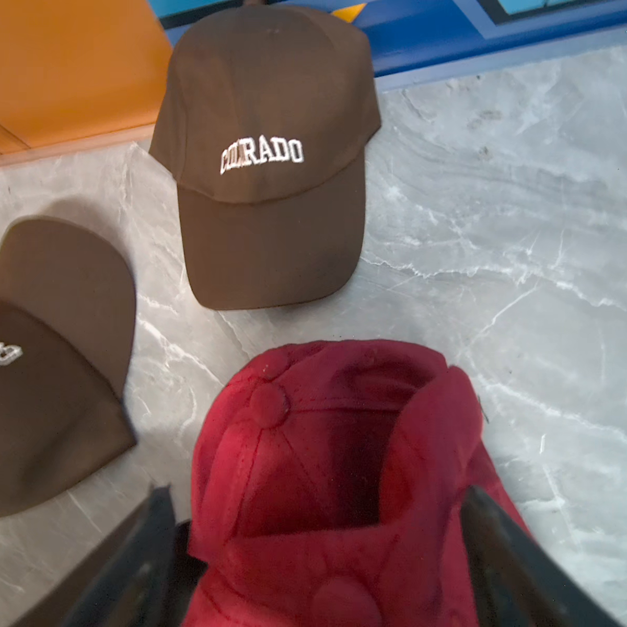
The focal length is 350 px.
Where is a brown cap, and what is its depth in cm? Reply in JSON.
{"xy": [270, 112], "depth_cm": 24.2}
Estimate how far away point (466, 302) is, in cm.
27.1
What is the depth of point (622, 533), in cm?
22.6
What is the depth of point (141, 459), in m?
0.28
